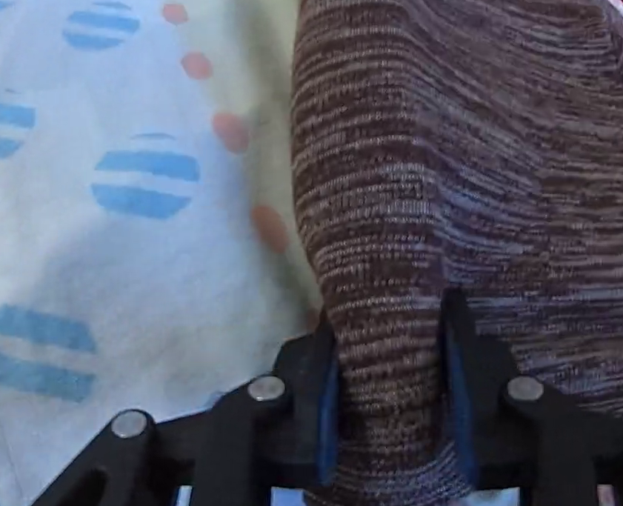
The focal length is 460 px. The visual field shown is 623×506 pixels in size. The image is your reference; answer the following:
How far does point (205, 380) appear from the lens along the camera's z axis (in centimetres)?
11.2

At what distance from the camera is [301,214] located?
0.359 feet

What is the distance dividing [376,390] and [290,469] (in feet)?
0.086

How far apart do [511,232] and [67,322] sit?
0.418 feet

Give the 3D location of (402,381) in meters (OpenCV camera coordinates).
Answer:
(0.017, 0.026, 0.087)

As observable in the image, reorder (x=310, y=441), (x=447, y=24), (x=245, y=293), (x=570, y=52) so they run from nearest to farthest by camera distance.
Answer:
(x=310, y=441) → (x=245, y=293) → (x=447, y=24) → (x=570, y=52)

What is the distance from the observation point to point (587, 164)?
0.144 m

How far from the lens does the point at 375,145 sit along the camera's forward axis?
105 millimetres

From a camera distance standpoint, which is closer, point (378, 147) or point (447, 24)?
point (378, 147)

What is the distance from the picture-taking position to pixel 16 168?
116 mm

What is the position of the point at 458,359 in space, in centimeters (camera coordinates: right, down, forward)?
(2.8, 2.1, 8.3)

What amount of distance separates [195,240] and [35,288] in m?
0.048

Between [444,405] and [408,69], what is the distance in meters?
0.088

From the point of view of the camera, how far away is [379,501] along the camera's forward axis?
8.1 centimetres

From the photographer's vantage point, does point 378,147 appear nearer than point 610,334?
Yes

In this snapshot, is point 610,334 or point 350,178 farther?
point 610,334

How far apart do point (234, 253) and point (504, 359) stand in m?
0.077

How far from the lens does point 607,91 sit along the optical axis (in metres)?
0.161

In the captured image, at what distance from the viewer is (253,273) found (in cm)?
12.6

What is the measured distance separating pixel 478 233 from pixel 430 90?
1.73 inches

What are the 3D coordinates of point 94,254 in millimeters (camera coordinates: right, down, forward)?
(-60, 2, 115)

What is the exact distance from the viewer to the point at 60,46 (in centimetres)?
13.6

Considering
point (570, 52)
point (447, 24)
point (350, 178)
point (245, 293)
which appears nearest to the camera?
point (350, 178)
